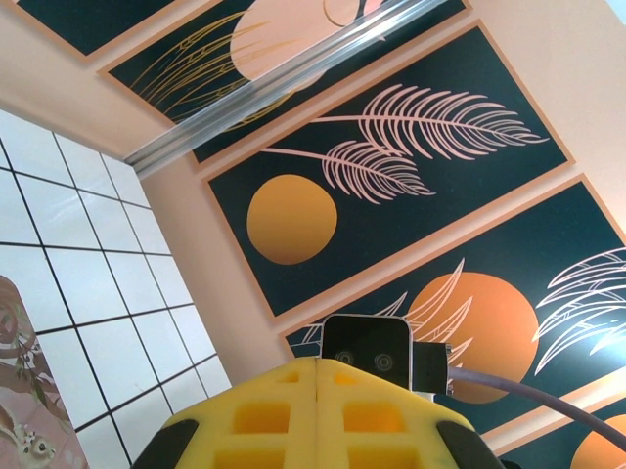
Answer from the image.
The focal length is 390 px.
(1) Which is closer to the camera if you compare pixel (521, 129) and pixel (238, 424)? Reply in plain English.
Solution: Pixel (238, 424) is closer.
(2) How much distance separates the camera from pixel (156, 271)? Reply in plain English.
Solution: Looks like 644 mm.
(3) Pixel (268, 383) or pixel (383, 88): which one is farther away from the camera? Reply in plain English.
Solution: Pixel (383, 88) is the more distant one.
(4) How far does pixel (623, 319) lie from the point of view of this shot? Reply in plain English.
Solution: Close to 648 mm.
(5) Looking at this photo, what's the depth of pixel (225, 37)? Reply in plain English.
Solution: About 619 mm.
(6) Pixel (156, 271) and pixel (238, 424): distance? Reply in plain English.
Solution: Roughly 624 mm in a straight line.
